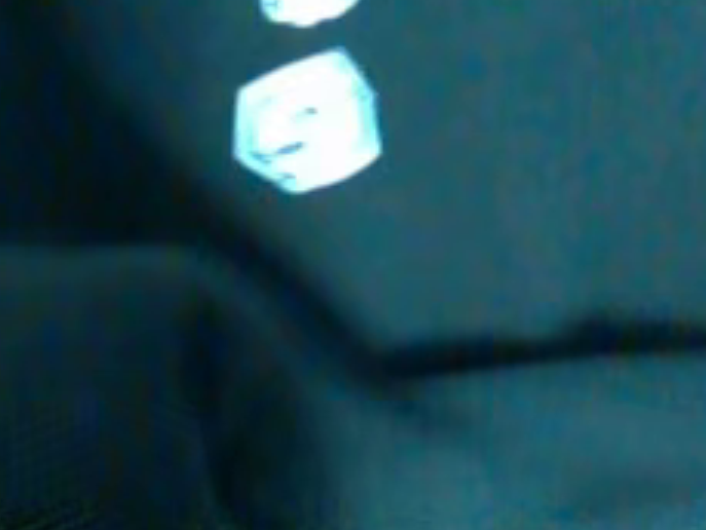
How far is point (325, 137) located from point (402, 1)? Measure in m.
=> 0.030 m
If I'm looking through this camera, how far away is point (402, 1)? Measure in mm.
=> 195 mm
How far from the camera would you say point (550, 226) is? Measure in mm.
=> 210 mm
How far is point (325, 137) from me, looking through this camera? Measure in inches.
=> 7.5 in
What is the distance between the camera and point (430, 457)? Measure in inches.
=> 7.6 in
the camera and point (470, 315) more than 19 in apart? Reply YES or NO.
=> NO
